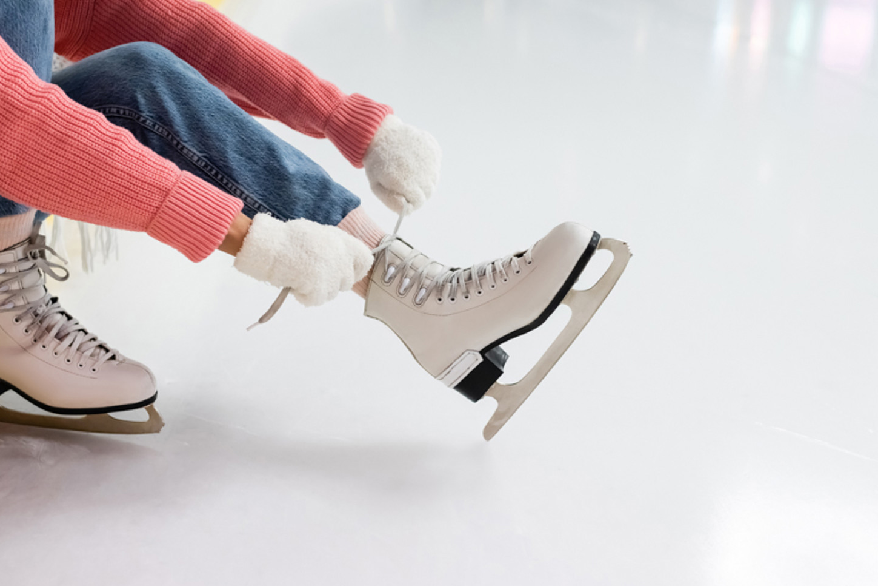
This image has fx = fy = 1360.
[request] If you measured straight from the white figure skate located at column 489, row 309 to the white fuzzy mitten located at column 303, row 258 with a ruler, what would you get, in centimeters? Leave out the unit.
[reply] 24.0
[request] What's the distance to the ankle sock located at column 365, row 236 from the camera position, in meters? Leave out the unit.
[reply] 1.489
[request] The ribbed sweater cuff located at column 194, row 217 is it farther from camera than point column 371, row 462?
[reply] nope
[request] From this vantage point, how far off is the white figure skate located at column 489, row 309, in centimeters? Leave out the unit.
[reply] 148.1
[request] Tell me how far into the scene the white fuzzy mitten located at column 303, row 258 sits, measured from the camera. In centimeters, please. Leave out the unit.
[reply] 134.3
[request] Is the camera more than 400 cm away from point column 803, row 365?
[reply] nope
